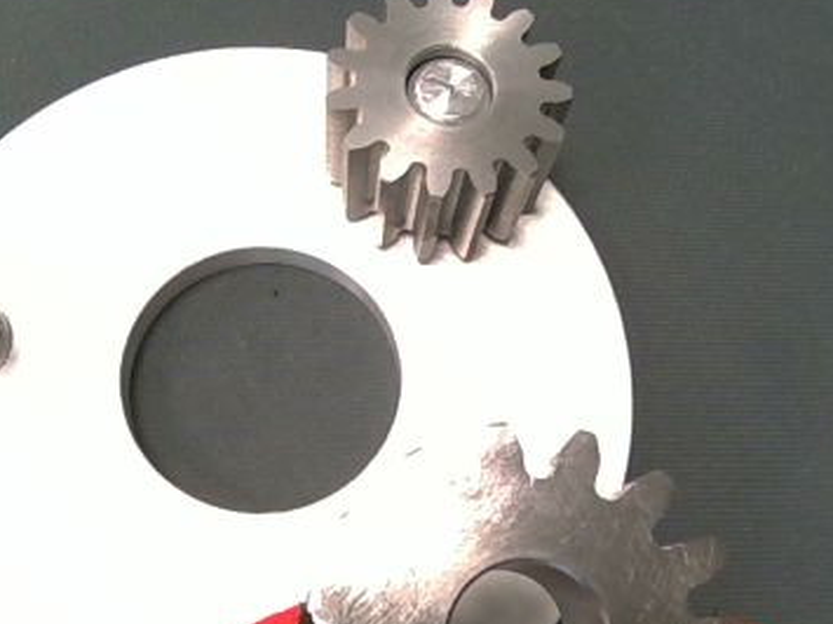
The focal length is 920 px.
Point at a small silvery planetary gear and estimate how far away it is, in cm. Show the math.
Pixel: (444, 109)
Endpoints: (329, 121), (561, 121)
Apparent size = 561 - 329 = 232 px
True size: about 3.8 cm
Depth = focal length * true size / apparent size = 920 * 3.8 / 232 = 15.1 cm
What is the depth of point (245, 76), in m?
0.172
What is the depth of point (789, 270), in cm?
18.4
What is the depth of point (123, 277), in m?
0.163
